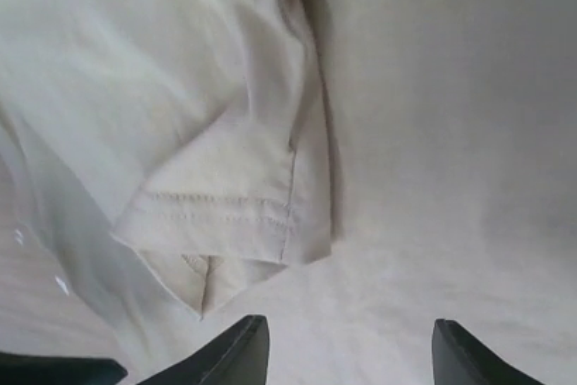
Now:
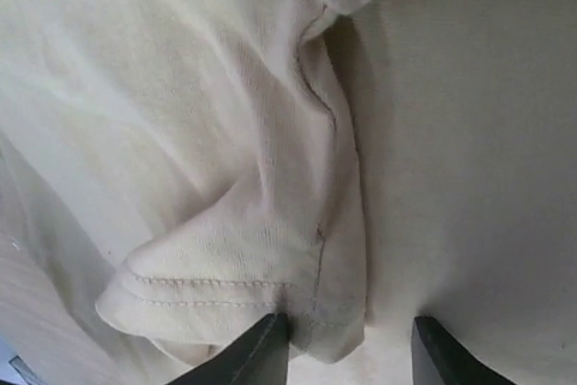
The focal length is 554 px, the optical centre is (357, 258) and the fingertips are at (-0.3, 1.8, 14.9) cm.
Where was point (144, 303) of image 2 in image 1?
[151, 217]
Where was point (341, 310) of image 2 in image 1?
[311, 214]
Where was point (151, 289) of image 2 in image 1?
[158, 203]
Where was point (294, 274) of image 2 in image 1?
[271, 187]
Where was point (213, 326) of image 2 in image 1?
[206, 236]
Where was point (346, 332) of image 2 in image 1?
[315, 233]
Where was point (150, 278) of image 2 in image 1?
[157, 193]
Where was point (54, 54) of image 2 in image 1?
[80, 31]
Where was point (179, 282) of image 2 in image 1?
[181, 197]
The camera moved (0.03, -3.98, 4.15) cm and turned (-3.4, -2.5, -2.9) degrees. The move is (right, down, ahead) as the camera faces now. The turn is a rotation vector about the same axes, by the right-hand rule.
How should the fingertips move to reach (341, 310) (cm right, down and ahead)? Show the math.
In image 1: (311, 214)
Lens distortion: small
With the camera's turn undone = (311, 214) rotated by (3.4, 2.5, 2.9) degrees = (338, 179)
Shift in y = 179 - 310 = -131 px
Pixels from centre = 179 - 258 = -79 px
Depth = (focal length · move down - pixels from centre · move ahead) / shift = (554 · (-3.98) - (-79) · 4.15) / (-131) = (-2204.92 - (-327.85)) / (-131) = -1877.07 / (-131) = 14.3 cm
Right of the camera = (x - centre x) · depth / focal length = (341 - 357) · 14.3 / 554 = -0.4 cm
Down from the camera = (y - centre y) · depth / focal length = (310 - 258) · 14.3 / 554 = 1.3 cm
From the fingertips = (right, down, depth) - fingertips = (-0.4, 1.3, 14.3) - (-0.3, 1.8, 14.9) = (-0.1, -0.5, -0.6) cm
If I closed now, would that point be between the fingertips? yes
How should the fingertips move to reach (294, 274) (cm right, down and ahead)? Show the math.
In image 1: (271, 187)
Lens distortion: small
With the camera's turn undone = (271, 187) rotated by (3.4, 2.5, 2.9) degrees = (299, 150)
Shift in y = 150 - 274 = -124 px
Pixels from centre = 150 - 258 = -108 px
Depth = (focal length · move down - pixels from centre · move ahead) / shift = (554 · (-3.98) - (-108) · 4.15) / (-124) = (-2204.92 - (-448.2)) / (-124) = -1756.72 / (-124) = 14.2 cm
Right of the camera = (x - centre x) · depth / focal length = (294 - 357) · 14.2 / 554 = -1.6 cm
Down from the camera = (y - centre y) · depth / focal length = (274 - 258) · 14.2 / 554 = 0.4 cm
From the fingertips = (right, down, depth) - fingertips = (-1.6, 0.4, 14.2) - (-0.3, 1.8, 14.9) = (-1.3, -1.4, -0.7) cm
If I closed now, would that point be between the fingertips? maybe
